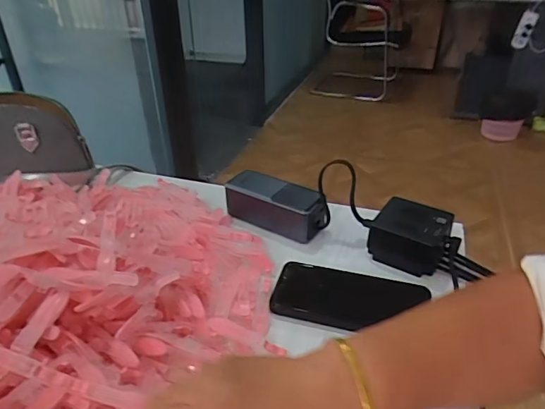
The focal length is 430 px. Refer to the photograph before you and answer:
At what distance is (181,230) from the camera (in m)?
0.52

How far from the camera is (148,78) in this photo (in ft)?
4.68

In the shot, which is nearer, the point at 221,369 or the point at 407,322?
the point at 221,369

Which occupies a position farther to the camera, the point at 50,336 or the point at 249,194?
the point at 249,194

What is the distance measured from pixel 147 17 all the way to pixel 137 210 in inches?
38.11

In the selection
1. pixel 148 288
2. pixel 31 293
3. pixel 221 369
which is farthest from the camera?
pixel 148 288

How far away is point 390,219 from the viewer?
1.620 feet

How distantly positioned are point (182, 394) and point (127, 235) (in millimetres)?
253

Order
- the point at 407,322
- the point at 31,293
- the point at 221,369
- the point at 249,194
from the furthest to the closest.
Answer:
1. the point at 249,194
2. the point at 31,293
3. the point at 407,322
4. the point at 221,369

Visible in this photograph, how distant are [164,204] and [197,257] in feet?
0.42

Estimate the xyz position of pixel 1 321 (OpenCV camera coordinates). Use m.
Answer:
(-0.195, 0.084, 0.311)

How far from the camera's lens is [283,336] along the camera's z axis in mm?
426

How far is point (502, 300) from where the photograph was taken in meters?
0.32

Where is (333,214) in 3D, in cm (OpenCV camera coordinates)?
(8.5, 1.4, 59.8)

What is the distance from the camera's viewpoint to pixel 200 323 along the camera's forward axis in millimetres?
403

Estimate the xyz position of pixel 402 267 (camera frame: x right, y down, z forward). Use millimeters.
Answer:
(149, 73, 497)

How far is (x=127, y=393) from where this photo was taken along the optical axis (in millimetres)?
309

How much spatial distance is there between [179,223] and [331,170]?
1.69 meters

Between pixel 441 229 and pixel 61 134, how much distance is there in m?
0.51

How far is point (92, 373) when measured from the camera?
1.041 ft

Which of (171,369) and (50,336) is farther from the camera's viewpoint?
(171,369)

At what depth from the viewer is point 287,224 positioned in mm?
544

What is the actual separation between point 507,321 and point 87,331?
329 millimetres
